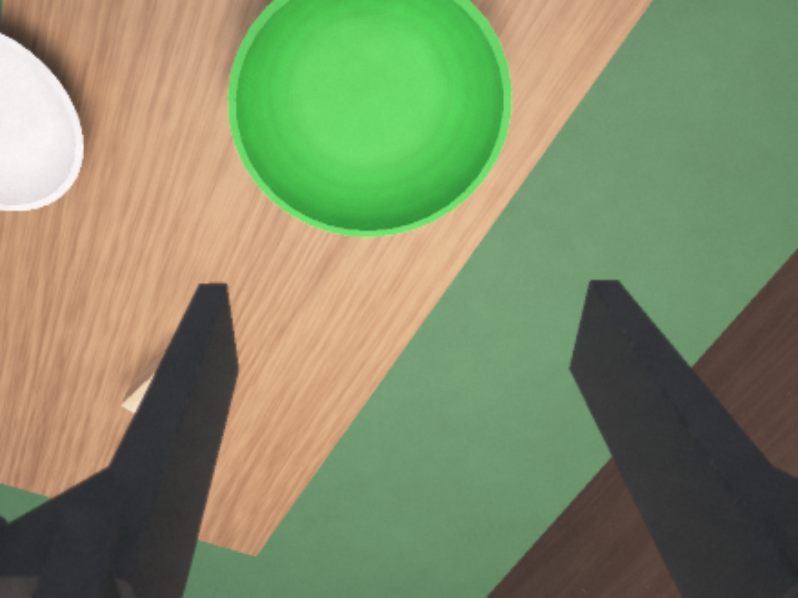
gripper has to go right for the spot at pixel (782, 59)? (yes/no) yes
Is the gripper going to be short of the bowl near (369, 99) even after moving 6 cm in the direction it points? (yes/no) yes
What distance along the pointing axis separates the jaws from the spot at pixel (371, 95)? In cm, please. 13.8 cm
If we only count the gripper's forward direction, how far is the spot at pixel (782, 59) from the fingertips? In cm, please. 13.9 cm
